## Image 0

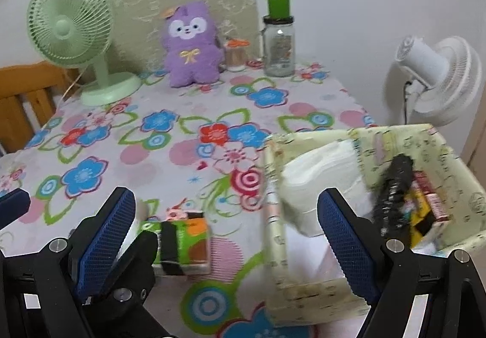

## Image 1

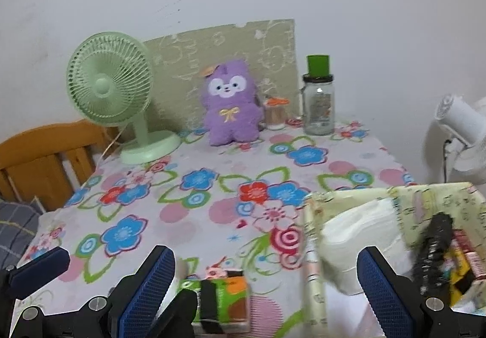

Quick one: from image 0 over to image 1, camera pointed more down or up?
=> Up.
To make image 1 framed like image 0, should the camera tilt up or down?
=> Down.
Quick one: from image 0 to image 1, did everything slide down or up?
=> Down.
